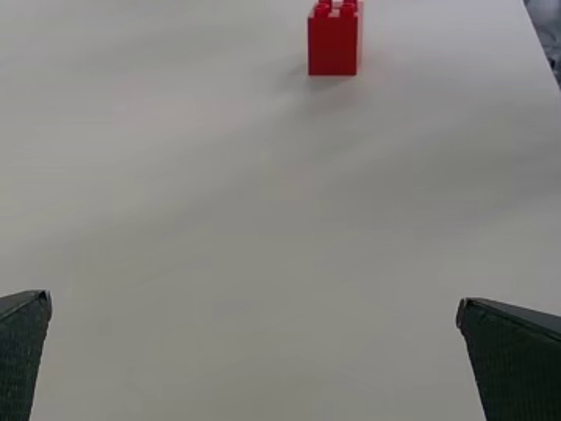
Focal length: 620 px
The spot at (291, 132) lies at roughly 0.38 metres from the camera.
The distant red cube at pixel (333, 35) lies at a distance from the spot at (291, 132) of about 0.10 metres.
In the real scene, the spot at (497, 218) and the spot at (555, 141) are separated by 0.08 metres, point to point.
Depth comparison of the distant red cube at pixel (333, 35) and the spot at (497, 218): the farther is the distant red cube at pixel (333, 35).
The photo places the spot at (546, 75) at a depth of 0.42 metres.
